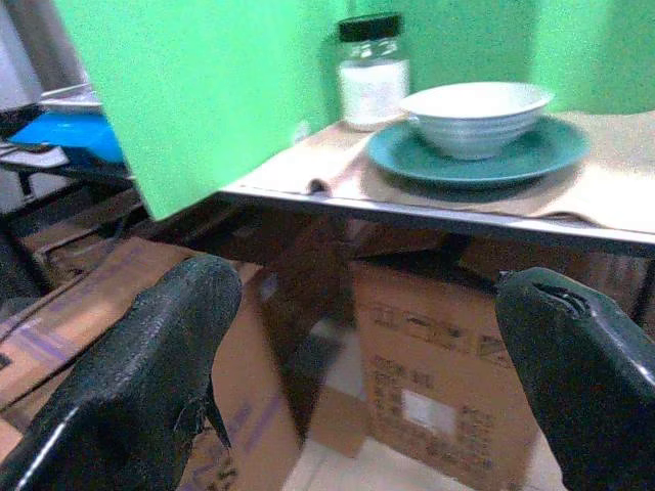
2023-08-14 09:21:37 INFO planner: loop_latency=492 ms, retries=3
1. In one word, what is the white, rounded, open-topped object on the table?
Bowl
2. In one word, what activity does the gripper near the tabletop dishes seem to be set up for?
Grasping
3. Which one's further back, the spot at 334,417 or the spot @ 603,194?
The spot at 334,417
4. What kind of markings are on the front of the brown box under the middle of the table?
Printed symbols and text
5. From this vantage point, how far off is the spot at 188,335?
3 in
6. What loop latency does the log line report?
492 ms
7. Estimate the distance between the camera and the spot at 173,305.
3 in
